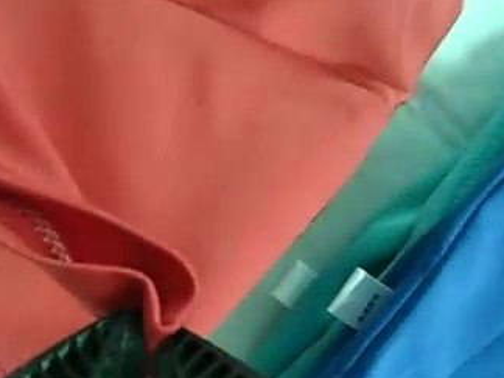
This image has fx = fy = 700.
what depth is the teal garment located at <304, 336> at
[a] 15.1 inches
[b] 1.7 inches
[c] 7.3 inches
[d] 3.5 inches
Answer: c
what depth is the small white tag located at <363, 293> at
[a] 11.5 inches
[b] 4.0 inches
[c] 19.4 inches
[d] 6.8 inches
Answer: d
Estimate the small white tag located at <363, 293>'s real width, not how big it looks in the image.
Answer: 0.4 inches
How far is the teal garment located at <304, 336> located from the small white tag located at <363, 293>?
[a] 4.0 inches
[b] 0.4 inches
[c] 1.9 inches
[d] 0.9 inches
Answer: d
